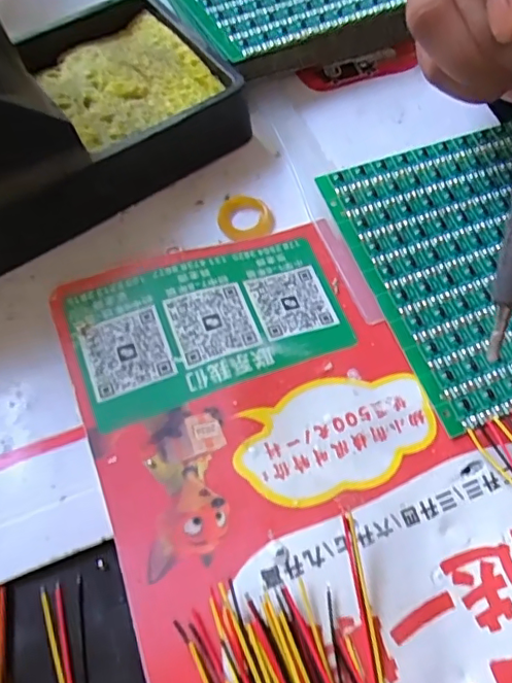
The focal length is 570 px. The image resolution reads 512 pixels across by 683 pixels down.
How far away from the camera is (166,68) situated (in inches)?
8.51

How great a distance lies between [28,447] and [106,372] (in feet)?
0.10

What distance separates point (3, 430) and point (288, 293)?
0.304 ft

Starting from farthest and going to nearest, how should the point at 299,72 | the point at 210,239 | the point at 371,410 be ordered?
the point at 299,72 > the point at 210,239 > the point at 371,410

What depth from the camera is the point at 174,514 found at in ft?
0.51

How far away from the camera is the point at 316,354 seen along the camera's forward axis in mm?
173

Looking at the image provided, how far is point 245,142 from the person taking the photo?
22.2 centimetres

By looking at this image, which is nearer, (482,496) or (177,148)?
(482,496)

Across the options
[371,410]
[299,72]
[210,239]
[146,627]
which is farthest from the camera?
[299,72]

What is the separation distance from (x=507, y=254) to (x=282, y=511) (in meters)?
0.09

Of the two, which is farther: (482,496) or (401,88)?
(401,88)

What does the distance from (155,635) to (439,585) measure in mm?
72

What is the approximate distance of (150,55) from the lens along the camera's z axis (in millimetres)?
220

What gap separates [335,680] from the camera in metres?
0.13

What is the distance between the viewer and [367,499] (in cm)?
15.5

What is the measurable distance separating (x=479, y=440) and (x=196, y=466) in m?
0.08

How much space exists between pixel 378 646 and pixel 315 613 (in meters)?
0.02

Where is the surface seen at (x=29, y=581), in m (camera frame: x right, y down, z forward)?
(-0.057, 0.061, 0.153)

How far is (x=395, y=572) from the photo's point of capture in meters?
0.15

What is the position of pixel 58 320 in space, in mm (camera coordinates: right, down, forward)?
(-59, -6, 178)

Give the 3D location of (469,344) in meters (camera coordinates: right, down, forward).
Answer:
(0.067, 0.001, 0.173)

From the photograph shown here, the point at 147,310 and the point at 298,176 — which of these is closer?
the point at 147,310

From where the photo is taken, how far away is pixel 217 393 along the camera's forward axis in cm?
16.7
